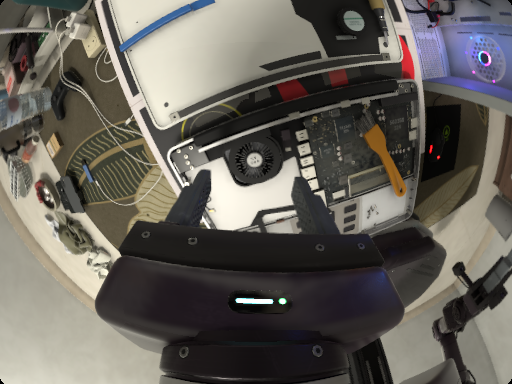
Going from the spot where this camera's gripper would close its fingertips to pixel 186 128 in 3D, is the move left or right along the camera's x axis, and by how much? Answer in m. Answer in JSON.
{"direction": "left", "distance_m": 0.077}

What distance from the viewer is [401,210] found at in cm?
25.9

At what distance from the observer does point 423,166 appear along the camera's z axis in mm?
452

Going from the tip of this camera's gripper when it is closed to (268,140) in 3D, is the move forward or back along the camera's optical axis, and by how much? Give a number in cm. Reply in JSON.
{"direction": "forward", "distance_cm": 2.9}

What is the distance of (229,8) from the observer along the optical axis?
5.20 inches

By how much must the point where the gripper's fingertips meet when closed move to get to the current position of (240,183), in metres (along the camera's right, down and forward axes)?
(-0.015, -0.002, 0.058)

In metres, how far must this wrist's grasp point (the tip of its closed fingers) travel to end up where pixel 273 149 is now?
0.055

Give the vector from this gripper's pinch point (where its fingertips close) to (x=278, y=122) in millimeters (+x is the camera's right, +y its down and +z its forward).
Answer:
(26, -62, 19)

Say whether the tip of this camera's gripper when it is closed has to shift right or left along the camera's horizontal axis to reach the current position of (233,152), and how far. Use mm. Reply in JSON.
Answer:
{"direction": "left", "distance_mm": 21}

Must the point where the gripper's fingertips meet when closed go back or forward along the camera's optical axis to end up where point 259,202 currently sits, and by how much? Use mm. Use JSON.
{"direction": "forward", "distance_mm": 78}

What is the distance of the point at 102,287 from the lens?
43mm

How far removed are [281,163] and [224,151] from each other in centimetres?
6.3

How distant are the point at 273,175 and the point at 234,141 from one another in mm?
58

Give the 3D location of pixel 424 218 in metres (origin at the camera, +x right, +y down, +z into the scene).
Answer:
(0.704, 0.111, 0.574)

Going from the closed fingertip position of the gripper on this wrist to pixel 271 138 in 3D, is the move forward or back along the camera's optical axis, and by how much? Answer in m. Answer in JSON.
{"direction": "forward", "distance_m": 0.029}

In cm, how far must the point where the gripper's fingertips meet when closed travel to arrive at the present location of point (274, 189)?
7.4

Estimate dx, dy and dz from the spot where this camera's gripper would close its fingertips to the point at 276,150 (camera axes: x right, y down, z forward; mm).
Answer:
(25, -36, 35)

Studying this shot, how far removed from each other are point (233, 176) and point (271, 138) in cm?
6.0

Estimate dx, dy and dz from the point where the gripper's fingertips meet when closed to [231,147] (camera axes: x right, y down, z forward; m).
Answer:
(-0.023, -0.039, 0.033)

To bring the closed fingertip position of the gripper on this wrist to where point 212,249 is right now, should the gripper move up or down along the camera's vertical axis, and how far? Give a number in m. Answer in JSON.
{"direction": "down", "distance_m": 0.029}
